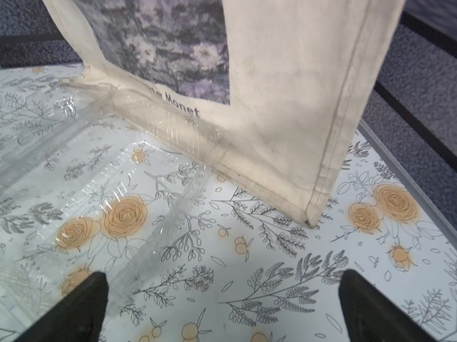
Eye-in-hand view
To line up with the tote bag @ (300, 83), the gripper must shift right.
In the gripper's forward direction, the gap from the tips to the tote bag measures 10.5 cm.
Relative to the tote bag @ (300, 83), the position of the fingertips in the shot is lower.
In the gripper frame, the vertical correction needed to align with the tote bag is 5.2 cm up.
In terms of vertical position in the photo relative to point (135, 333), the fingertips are further up.
